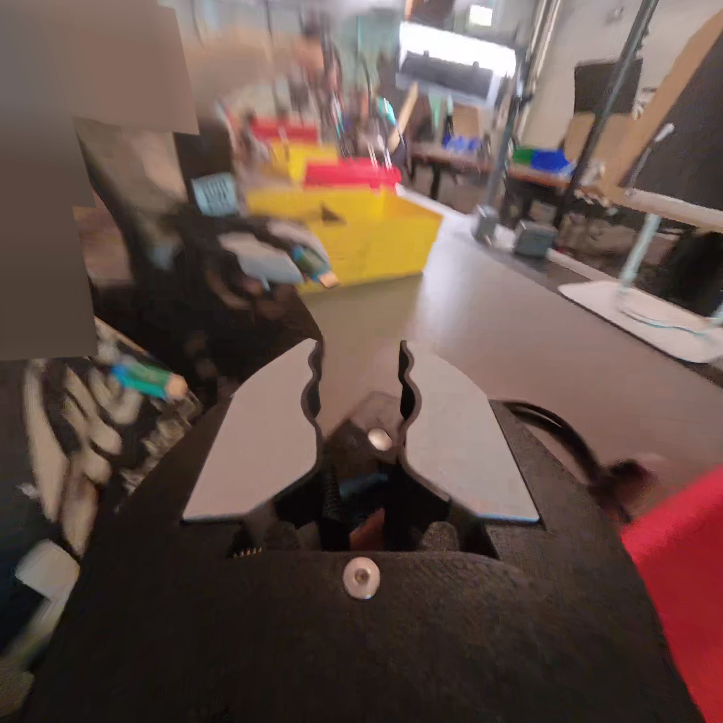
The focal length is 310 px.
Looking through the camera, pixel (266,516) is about 0.06 m away.
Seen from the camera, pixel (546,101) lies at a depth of 4.54 m.
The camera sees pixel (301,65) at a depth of 2.90 m.
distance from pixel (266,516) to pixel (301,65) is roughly 3.99 m
